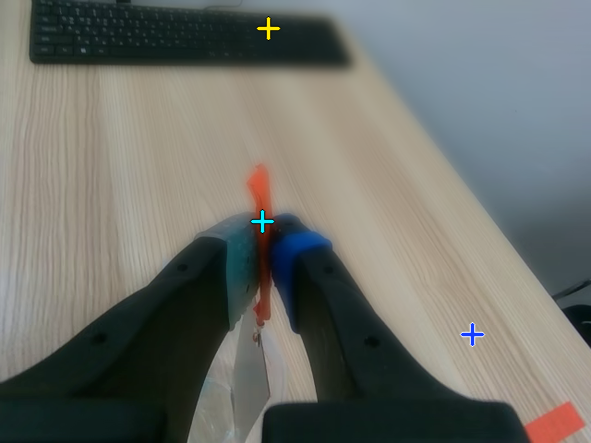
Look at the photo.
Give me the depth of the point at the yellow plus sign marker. About 0.525 m
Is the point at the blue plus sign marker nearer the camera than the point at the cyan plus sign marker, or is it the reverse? The point at the cyan plus sign marker
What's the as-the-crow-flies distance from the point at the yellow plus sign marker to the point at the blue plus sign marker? About 0.478 m
